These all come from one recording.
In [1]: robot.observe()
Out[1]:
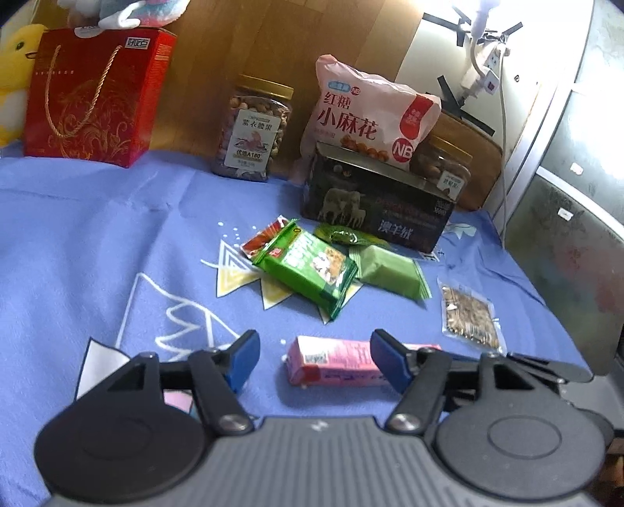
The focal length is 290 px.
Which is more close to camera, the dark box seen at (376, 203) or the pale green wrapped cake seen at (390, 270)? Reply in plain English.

Should be the pale green wrapped cake.

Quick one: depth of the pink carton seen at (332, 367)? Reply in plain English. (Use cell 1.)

15.7 cm.

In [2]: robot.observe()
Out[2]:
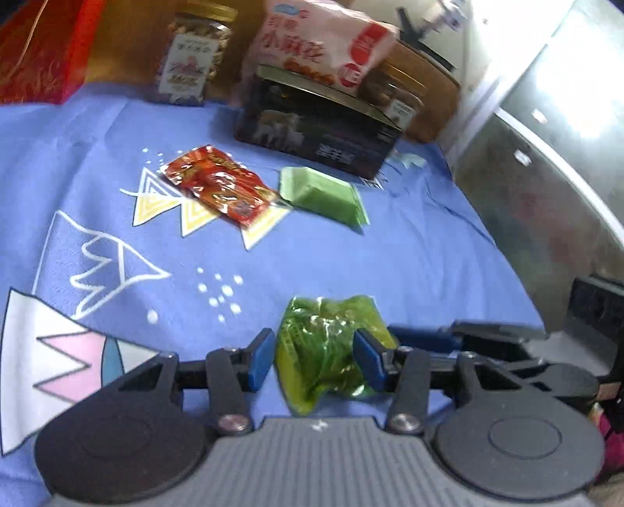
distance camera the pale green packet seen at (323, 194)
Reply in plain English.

That's 26.5 cm.

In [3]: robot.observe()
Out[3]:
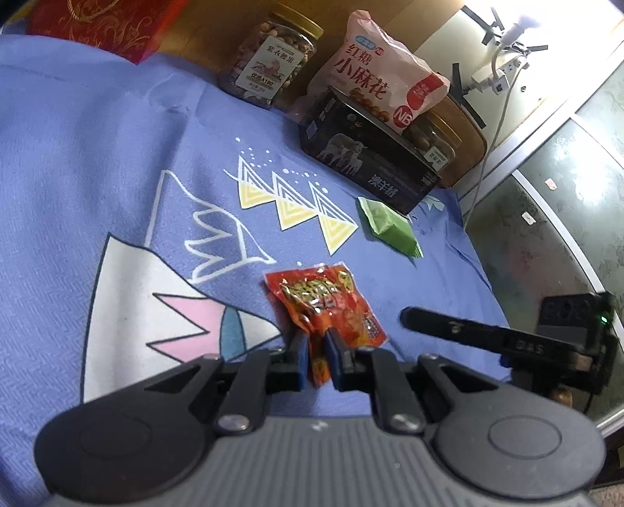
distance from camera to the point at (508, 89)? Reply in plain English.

Looks like 44.4 cm.

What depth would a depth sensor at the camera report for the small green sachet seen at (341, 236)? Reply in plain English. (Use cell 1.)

About 31.6 cm.

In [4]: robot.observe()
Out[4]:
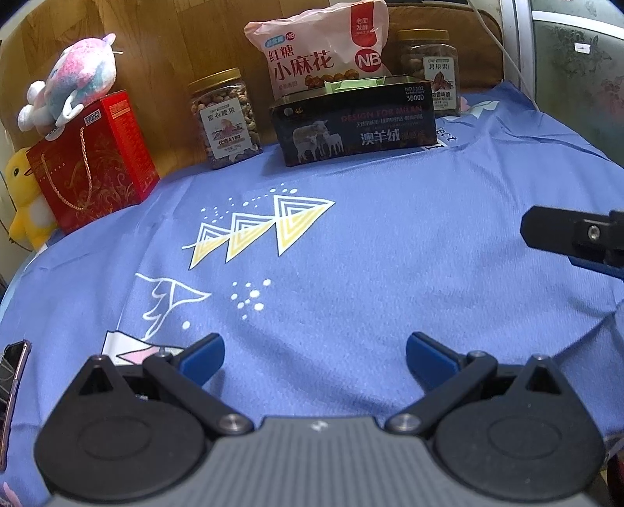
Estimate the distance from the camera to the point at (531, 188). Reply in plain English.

Approximately 22.4 cm.

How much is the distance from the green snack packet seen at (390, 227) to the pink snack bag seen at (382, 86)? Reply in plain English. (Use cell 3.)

Looks like 27.3 cm.

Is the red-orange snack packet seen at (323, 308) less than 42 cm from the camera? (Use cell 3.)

yep

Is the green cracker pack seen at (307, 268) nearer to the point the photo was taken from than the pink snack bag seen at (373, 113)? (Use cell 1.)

yep

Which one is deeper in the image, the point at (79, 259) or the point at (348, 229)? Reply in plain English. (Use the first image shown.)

My answer is the point at (348, 229).

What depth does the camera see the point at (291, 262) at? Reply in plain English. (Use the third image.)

The point at (291, 262) sits about 20.0 cm away.

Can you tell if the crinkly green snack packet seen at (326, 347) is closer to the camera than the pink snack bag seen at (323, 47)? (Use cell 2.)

yep

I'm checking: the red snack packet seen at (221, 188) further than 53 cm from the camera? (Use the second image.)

nope

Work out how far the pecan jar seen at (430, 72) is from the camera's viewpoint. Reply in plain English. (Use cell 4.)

Roughly 37.5 cm.

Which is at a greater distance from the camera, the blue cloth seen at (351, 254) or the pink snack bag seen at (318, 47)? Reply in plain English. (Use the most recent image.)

The pink snack bag is further away.

